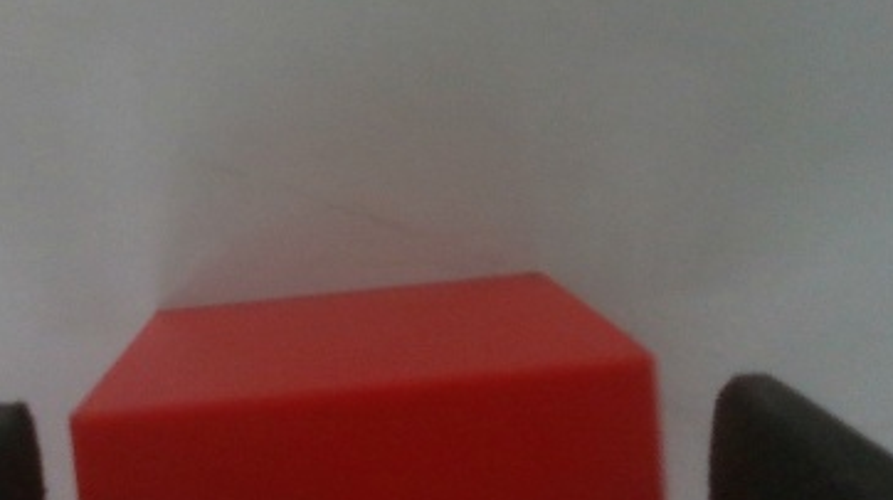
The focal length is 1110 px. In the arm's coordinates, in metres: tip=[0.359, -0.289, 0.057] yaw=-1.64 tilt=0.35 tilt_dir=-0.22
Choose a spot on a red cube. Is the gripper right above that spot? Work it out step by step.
Red cube: at (363, 479)
Going straight down, the gripper lands at: (400, 468)
Error right in the image ≈ -0.005 m
Error up in the image ≈ 0.004 m
Image right, in the arm's axes = (cos(yaw), sin(yaw)) = (cos(-1.64), sin(-1.64)) = (-0.069, -0.998)
Image up, in the arm's axes = (-sin(yaw), cos(yaw)) = (0.998, -0.069)
Move = error right × image right + error up × image up = -0.005 × (-0.069, -0.998) + 0.004 × (0.998, -0.069) = (0.004, 0.005) m
Goal = tip + move = (0.359, -0.289) + (0.004, 0.005) = (0.363, -0.284) m
Distance to move = √(0.004² + 0.005²) = 0.006 m
Lined up (within 0.02 m)? 0.006 < 0.02, so yes
